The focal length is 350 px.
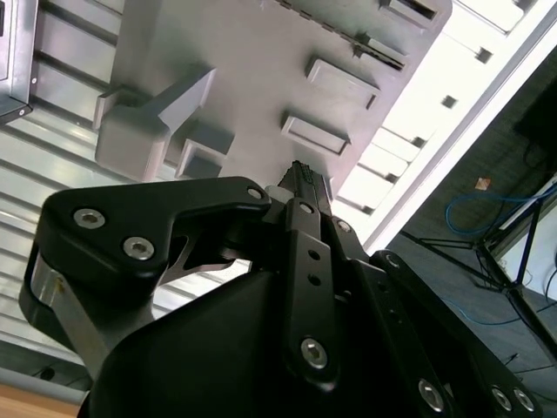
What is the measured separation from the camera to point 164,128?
6.36 inches

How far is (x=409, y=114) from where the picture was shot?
287 mm

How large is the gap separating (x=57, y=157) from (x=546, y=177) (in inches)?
56.44

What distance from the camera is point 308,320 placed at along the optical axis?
73mm

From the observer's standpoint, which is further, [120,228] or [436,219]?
[436,219]

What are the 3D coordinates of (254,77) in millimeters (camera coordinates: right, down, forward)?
(-18, -101, 270)

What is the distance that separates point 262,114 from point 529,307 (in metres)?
1.081

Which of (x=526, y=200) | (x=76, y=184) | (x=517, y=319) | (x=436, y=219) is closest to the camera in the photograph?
(x=76, y=184)

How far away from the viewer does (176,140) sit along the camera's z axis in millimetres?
304

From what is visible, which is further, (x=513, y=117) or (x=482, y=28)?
(x=513, y=117)

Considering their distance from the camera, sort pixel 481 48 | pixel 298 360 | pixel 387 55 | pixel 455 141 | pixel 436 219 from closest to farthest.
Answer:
pixel 298 360 → pixel 387 55 → pixel 481 48 → pixel 455 141 → pixel 436 219

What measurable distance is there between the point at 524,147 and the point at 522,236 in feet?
0.981

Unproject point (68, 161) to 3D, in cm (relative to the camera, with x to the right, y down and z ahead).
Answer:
(-19.9, -4.2, 32.5)

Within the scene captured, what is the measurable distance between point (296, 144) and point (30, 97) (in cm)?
23.3

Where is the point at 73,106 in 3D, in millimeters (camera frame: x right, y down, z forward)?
(-177, -87, 297)

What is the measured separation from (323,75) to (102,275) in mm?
230

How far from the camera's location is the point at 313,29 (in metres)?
0.251

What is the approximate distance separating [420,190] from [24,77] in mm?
355

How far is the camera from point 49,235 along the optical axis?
0.239 feet

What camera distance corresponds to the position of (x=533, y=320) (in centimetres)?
95.7

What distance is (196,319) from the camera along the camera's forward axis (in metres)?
0.069

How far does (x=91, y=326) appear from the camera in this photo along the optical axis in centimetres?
6.9

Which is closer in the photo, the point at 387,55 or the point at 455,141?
the point at 387,55
